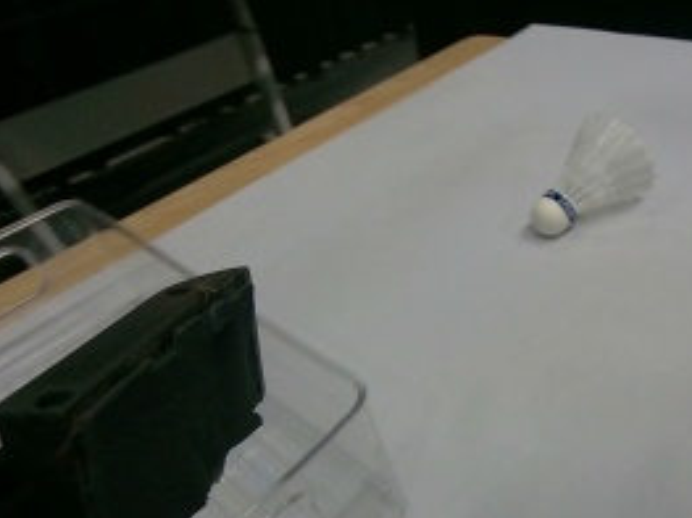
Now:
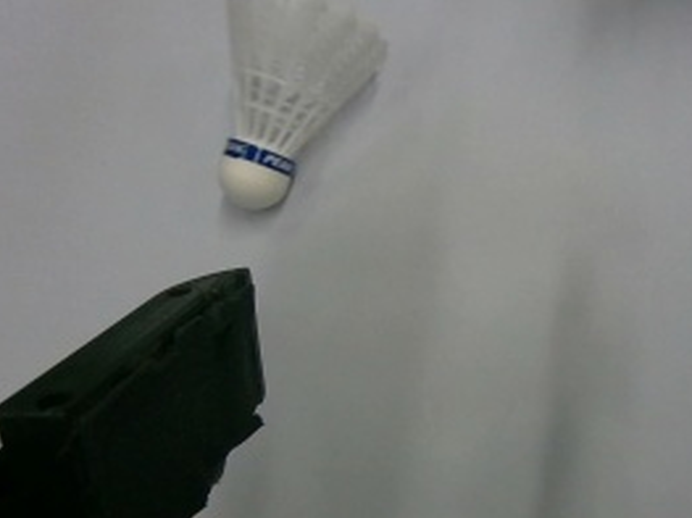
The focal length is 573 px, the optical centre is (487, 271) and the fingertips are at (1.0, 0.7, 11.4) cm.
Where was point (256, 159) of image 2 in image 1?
[559, 202]
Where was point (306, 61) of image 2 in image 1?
[608, 162]
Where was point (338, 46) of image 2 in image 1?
[628, 161]
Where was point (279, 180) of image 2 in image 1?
[565, 220]
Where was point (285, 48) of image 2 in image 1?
[601, 151]
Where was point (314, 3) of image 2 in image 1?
[626, 134]
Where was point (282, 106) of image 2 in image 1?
[585, 180]
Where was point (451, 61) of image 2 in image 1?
[691, 205]
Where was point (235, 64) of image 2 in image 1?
[570, 156]
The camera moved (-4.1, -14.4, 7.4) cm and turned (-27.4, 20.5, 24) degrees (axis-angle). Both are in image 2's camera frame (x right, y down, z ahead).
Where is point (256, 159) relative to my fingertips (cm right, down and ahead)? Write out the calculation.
Same point in image 1: (559, 202)
Lens distortion: small
With the camera's turn undone = (559, 202) rotated by (27.4, -20.5, -24) degrees = (234, -103)
Disparity in y = -103 - 159 = -262 px
Pixels from centre = -103 - 271 = -374 px
Depth = (focal length * move down - pixels from centre * move ahead) / disparity = (573 * (-14.4) - (-374) * 7.4) / (-262) = (-8251.2 - (-2767.6)) / (-262) = -5483.6 / (-262) = 20.9 cm
Right of the camera = (x - centre x) * depth / focal length = (256 - 487) * 20.9 / 573 = -8.4 cm
Down from the camera = (y - centre y) * depth / focal length = (159 - 271) * 20.9 / 573 = -4.1 cm
From the fingertips = (right, down, depth) - fingertips = (-8.4, -4.1, 20.9) - (1.0, 0.7, 11.4) = (-9.4, -4.8, 9.5) cm
Would the fingertips close on that exact spot? no
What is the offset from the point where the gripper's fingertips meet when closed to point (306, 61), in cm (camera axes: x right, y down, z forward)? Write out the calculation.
Same point in image 1: (608, 162)
Lens distortion: small
With the camera's turn undone = (608, 162) rotated by (27.4, -20.5, -24) degrees = (267, -181)
Disparity in y = -181 - 61 = -242 px
Pixels from centre = -181 - 271 = -452 px
Depth = (focal length * move down - pixels from centre * move ahead) / disparity = (573 * (-14.4) - (-452) * 7.4) / (-242) = (-8251.2 - (-3344.8)) / (-242) = -4906.4 / (-242) = 20.3 cm
Right of the camera = (x - centre x) * depth / focal length = (306 - 487) * 20.3 / 573 = -6.4 cm
Down from the camera = (y - centre y) * depth / focal length = (61 - 271) * 20.3 / 573 = -7.4 cm
From the fingertips = (right, down, depth) - fingertips = (-6.4, -7.4, 20.3) - (1.0, 0.7, 11.4) = (-7.4, -8.1, 8.9) cm
Would the fingertips close on that exact spot? no
